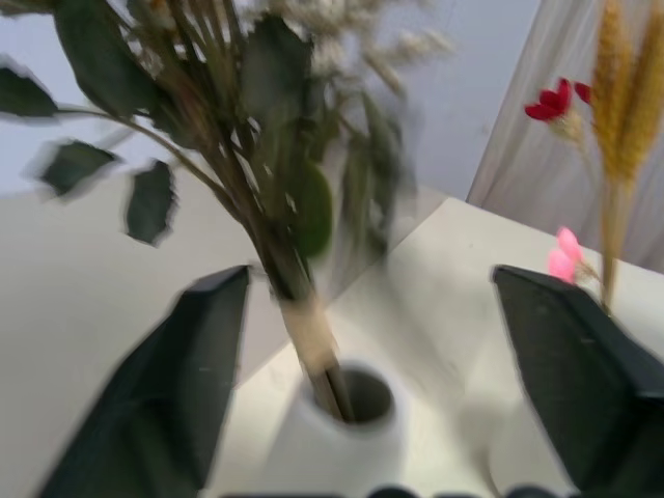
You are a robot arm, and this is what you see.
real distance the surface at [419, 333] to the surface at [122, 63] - 14.4 in
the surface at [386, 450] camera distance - 5.4 in
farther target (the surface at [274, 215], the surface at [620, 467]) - the surface at [274, 215]
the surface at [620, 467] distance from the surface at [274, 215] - 3.5 in
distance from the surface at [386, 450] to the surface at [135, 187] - 4.8 in
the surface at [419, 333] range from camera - 16.1 in
